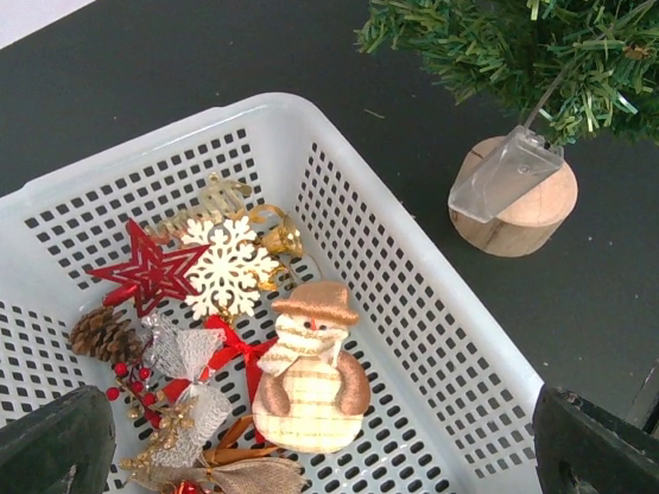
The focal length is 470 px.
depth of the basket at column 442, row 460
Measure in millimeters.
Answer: 321
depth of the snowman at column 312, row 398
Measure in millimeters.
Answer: 322
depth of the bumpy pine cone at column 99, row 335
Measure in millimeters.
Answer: 327
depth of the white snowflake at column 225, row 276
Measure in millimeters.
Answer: 365
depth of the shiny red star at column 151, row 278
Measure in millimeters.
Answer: 351
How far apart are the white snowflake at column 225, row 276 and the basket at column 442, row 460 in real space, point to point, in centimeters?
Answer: 20.7
